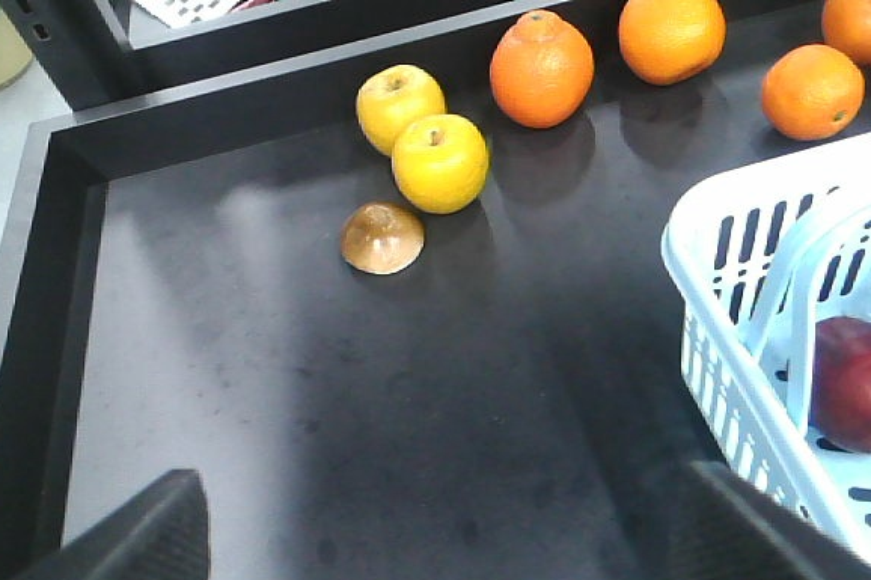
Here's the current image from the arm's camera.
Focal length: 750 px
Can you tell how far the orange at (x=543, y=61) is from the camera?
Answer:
63.9cm.
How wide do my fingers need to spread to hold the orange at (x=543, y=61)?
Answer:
Around 9.2cm across.
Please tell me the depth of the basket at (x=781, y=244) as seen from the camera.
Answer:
31.2cm.
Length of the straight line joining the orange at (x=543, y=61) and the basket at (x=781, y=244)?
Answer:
Looks like 38.4cm.
